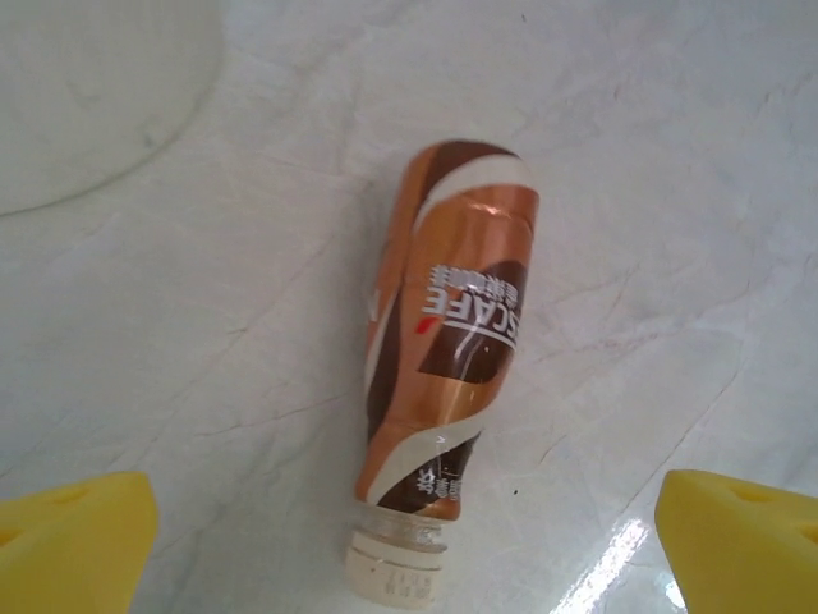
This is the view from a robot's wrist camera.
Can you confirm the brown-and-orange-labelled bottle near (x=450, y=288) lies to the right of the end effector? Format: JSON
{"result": true}

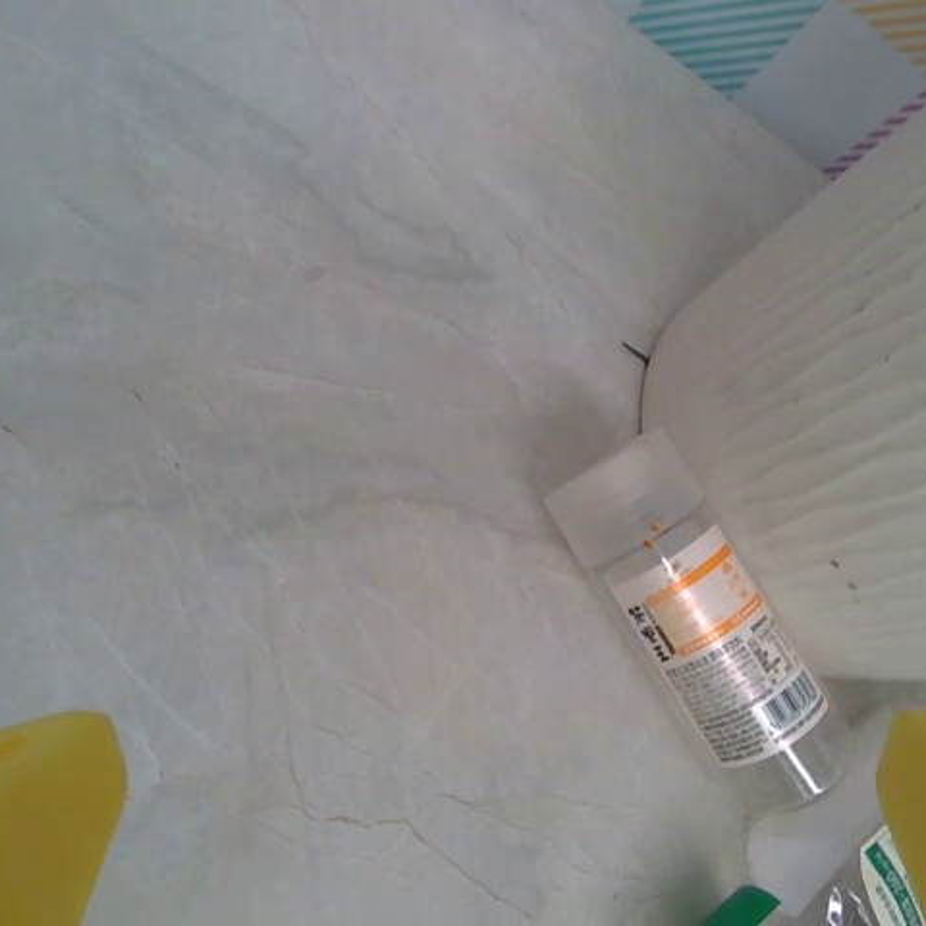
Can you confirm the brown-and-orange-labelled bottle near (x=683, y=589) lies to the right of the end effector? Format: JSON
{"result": true}

